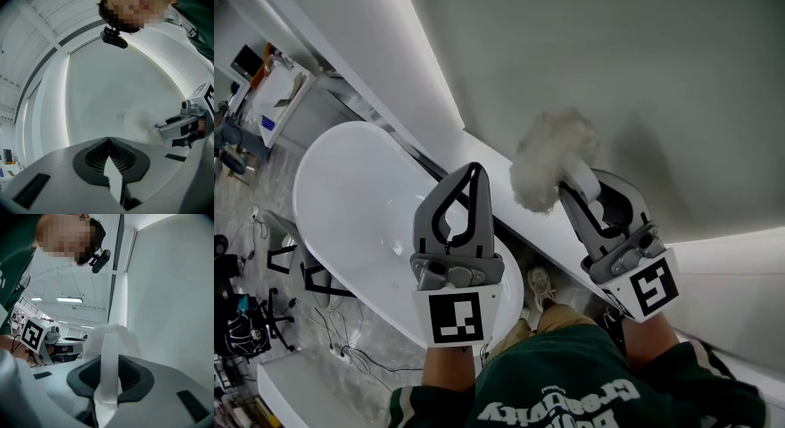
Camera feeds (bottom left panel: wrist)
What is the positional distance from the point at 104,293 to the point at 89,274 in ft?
2.481

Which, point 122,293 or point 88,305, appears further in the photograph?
point 88,305

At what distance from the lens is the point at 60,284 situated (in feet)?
6.034

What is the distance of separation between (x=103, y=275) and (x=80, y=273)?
66.3 centimetres

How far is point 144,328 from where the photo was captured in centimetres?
24.1

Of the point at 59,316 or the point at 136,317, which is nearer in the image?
the point at 136,317

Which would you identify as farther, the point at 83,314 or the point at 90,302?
the point at 83,314

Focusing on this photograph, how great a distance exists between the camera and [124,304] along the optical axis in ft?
2.266

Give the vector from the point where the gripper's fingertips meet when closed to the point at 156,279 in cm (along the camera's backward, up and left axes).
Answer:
(-7.1, 21.6, -18.7)

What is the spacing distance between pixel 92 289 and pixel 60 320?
199.11 inches

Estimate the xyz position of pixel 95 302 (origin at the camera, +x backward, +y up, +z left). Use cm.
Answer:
(-255.5, 76.9, 46.4)

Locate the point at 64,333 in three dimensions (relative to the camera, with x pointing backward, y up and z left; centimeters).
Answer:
(-640.4, -137.0, 485.0)

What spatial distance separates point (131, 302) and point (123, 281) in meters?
0.632

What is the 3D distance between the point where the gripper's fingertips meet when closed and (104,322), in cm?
415.4

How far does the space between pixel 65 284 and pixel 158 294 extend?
2.646 metres

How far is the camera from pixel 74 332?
6.639 m

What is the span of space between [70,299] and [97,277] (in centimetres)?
135.2

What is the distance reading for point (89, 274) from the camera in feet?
4.830

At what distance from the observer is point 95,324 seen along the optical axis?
4.700m

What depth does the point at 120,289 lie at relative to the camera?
0.820 m

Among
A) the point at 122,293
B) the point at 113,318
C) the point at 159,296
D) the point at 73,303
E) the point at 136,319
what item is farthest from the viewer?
the point at 73,303

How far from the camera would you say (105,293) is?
203.1 centimetres

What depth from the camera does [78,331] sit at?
21.982 feet

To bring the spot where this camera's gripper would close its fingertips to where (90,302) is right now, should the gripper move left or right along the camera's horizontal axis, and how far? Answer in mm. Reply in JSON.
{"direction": "left", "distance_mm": 702}

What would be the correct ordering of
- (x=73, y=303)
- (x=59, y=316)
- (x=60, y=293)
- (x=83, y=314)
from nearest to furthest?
1. (x=60, y=293)
2. (x=73, y=303)
3. (x=83, y=314)
4. (x=59, y=316)

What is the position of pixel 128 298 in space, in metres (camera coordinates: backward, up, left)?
(-0.618, 0.241, -0.228)
